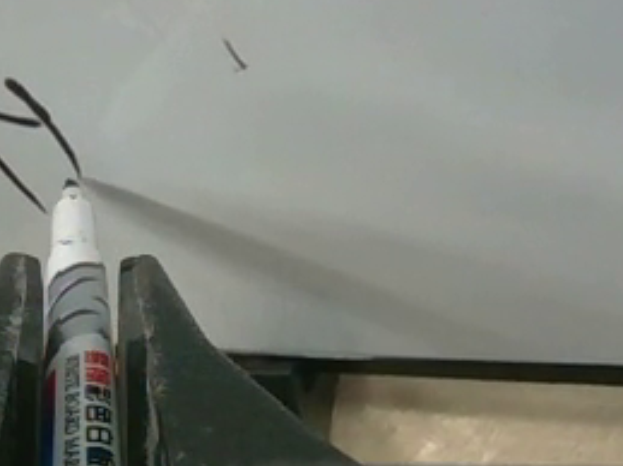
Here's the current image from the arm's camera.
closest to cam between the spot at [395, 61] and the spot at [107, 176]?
spot at [395, 61]
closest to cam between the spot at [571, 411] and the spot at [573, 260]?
spot at [573, 260]
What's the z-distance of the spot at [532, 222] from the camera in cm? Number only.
18.3
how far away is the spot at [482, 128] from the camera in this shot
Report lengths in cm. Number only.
17.0
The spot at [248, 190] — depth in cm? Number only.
19.3
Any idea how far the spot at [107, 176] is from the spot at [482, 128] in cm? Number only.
7.1
